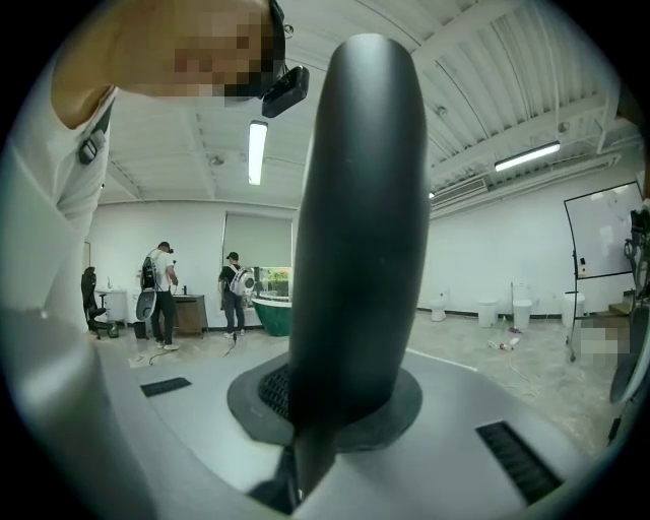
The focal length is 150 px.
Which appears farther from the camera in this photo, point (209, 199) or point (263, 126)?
point (209, 199)

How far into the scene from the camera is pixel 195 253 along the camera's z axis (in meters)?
2.475

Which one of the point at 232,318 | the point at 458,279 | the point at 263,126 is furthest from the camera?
the point at 458,279

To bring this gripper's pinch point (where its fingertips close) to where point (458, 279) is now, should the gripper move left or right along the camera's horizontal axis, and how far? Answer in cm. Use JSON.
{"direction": "right", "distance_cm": 297.0}

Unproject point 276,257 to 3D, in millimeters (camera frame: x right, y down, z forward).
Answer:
(-1183, -106, 3350)

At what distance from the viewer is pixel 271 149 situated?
1812 mm

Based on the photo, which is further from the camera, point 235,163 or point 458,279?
point 458,279

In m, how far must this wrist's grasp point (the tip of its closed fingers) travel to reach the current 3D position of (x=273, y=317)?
2.681

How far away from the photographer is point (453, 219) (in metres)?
2.969

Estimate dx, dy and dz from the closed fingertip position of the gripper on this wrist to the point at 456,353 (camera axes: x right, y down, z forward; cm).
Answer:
(164.3, 112.8, 134.3)

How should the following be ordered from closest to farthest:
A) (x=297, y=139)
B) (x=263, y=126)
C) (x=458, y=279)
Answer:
(x=263, y=126) → (x=297, y=139) → (x=458, y=279)

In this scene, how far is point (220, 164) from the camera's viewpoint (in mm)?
1480

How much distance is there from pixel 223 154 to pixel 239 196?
1.471 meters

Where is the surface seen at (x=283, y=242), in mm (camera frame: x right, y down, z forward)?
(-1049, -462, 3446)

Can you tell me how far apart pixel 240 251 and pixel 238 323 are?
1.464 metres

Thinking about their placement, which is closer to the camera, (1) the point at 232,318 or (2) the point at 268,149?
(2) the point at 268,149

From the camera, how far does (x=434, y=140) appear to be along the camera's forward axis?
1.549 meters

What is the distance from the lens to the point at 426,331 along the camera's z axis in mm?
2387

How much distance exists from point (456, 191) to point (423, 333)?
284.2 centimetres

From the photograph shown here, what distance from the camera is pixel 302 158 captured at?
2.068m

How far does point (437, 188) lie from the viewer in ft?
8.787

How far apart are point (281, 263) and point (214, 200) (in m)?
1.944

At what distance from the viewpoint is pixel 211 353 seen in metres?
1.577

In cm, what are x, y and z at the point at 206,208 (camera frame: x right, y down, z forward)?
(-258.2, -112.9, 262.8)

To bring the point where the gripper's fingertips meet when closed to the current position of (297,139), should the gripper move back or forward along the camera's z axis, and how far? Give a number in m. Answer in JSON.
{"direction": "forward", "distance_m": 1.577}

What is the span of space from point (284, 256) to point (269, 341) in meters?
1.866

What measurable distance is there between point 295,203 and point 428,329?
150.58 inches
